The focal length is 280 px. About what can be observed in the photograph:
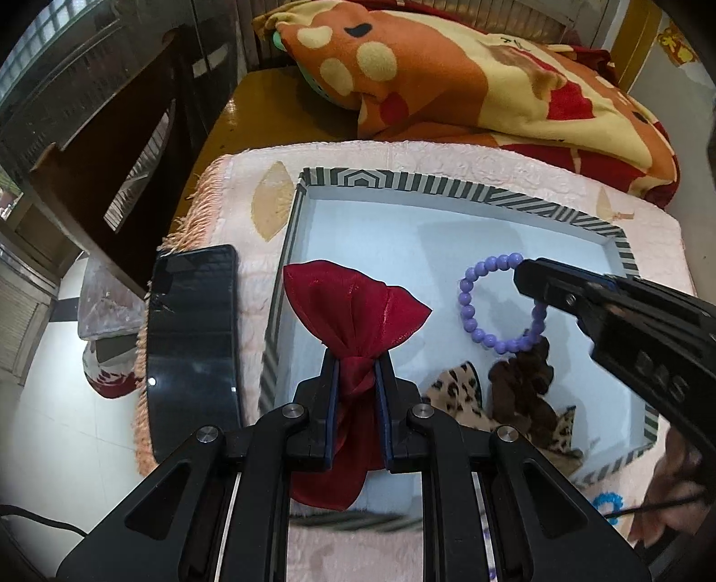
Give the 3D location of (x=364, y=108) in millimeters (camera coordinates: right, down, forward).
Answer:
(6, -158, 204)

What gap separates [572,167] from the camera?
0.799 ft

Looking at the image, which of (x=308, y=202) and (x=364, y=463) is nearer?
(x=364, y=463)

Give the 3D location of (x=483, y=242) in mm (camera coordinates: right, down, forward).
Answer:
(101, -39, 207)

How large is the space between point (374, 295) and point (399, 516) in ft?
0.41

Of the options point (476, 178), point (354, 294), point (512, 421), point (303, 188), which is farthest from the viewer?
point (476, 178)

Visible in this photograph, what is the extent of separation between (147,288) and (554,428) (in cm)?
44.3

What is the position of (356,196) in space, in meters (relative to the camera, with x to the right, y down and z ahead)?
(-0.001, -0.074, 0.209)

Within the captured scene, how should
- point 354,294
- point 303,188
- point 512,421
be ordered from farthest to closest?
point 303,188, point 512,421, point 354,294

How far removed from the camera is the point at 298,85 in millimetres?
315

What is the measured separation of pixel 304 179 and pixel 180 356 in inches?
6.00

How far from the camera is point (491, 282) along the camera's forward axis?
19.4cm

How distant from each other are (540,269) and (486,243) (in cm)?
9.7

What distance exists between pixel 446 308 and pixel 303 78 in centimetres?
38.2

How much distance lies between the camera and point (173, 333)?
162 mm

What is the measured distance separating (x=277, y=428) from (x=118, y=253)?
11.27 inches

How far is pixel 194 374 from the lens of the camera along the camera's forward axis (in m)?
0.15

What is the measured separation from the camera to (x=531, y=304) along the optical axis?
190 mm

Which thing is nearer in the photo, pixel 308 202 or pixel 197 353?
pixel 197 353

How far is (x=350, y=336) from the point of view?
0.11 m

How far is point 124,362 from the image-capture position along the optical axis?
0.49 m

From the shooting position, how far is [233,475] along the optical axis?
6.1 centimetres

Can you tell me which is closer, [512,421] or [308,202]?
[512,421]
